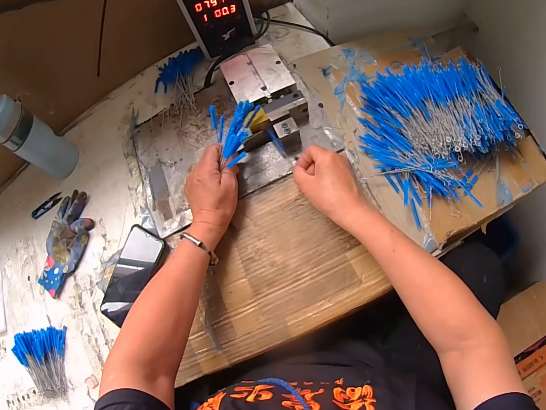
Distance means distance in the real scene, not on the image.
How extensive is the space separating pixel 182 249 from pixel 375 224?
0.779ft

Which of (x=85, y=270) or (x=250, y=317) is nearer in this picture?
(x=250, y=317)

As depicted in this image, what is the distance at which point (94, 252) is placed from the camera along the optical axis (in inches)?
19.40

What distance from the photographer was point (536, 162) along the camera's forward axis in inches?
15.55

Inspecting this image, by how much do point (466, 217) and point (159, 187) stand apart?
1.590 ft

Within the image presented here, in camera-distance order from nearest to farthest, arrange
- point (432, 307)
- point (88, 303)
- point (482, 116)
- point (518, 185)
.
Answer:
point (432, 307), point (482, 116), point (518, 185), point (88, 303)

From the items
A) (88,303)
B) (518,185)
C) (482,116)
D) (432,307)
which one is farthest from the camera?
(88,303)

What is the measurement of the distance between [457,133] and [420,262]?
0.209m

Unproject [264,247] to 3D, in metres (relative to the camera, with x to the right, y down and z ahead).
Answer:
(-0.012, 0.061, 0.442)

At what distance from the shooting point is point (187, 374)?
1.327 feet

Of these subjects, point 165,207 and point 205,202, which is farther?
point 165,207

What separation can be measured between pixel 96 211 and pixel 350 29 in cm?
58.9

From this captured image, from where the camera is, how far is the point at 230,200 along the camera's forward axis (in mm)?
420

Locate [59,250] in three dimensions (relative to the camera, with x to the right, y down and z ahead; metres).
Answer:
(-0.419, 0.077, 0.497)

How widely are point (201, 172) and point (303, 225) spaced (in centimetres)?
16.1

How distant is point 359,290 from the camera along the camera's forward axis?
404 mm

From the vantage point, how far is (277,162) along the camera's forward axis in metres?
0.469

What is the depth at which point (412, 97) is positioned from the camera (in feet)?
1.375

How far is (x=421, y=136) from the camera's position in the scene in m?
0.416

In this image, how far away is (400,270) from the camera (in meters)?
0.329

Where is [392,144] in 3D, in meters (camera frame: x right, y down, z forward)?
(0.176, -0.093, 0.438)

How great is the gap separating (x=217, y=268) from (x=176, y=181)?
0.158 metres

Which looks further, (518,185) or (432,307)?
(518,185)
